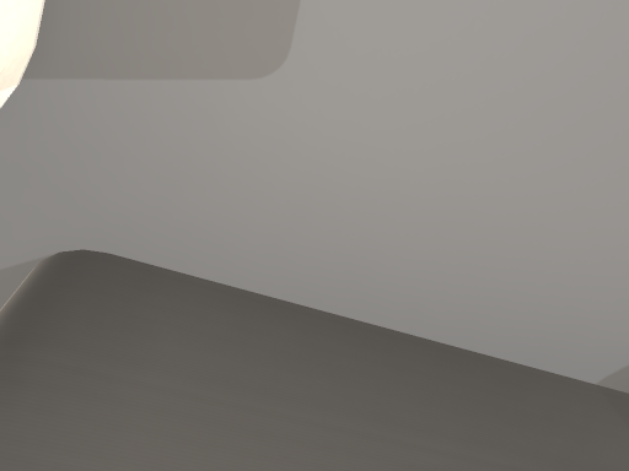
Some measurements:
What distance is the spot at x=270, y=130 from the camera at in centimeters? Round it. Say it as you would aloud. eight centimetres
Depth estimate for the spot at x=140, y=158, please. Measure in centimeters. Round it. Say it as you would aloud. eight centimetres
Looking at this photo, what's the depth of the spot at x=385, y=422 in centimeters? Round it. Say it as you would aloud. eight centimetres
